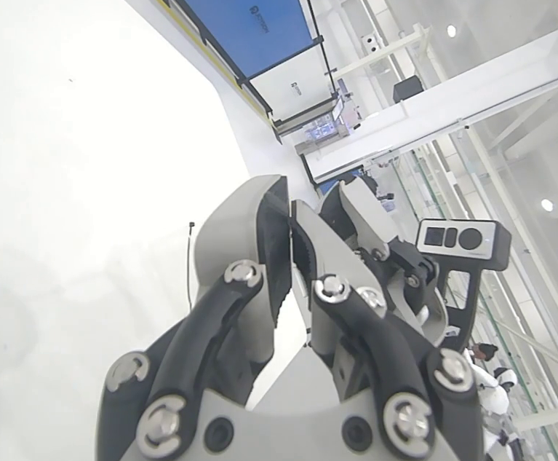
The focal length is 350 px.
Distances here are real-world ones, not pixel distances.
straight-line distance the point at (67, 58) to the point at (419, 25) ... 490 centimetres
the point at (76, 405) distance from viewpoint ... 20 centimetres
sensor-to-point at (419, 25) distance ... 399 centimetres
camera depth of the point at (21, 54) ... 25 centimetres
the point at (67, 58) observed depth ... 30 centimetres
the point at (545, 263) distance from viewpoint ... 405 centimetres
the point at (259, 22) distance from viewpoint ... 219 centimetres
